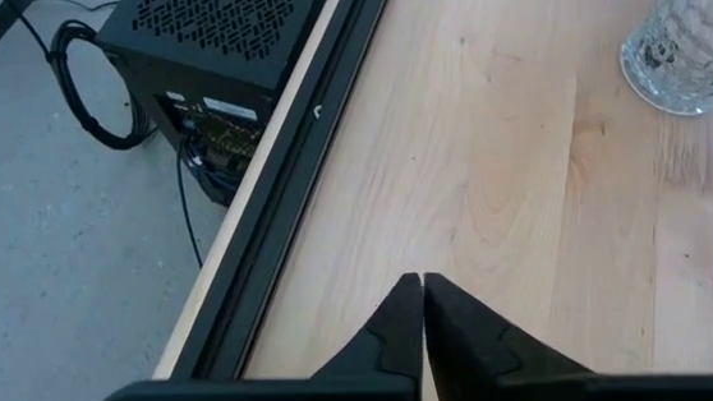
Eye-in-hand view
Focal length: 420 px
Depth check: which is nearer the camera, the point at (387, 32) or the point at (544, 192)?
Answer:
point at (544, 192)
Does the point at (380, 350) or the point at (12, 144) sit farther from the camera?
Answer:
point at (12, 144)
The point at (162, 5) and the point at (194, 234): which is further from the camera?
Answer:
point at (194, 234)
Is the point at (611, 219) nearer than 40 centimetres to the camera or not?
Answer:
yes
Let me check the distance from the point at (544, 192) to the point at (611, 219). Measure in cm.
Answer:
3.4
